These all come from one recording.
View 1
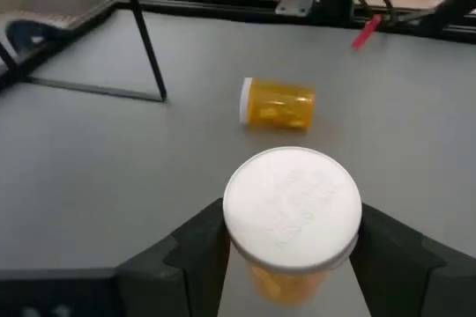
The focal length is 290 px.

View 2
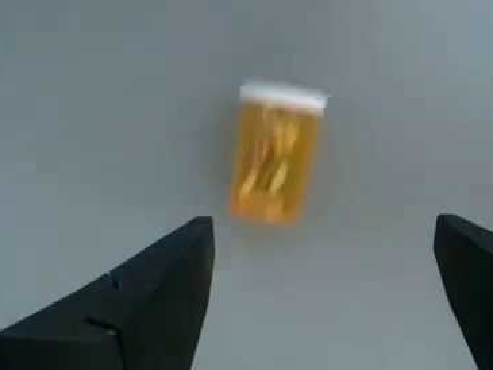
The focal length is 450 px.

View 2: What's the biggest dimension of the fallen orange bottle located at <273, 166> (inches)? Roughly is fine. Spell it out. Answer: three inches
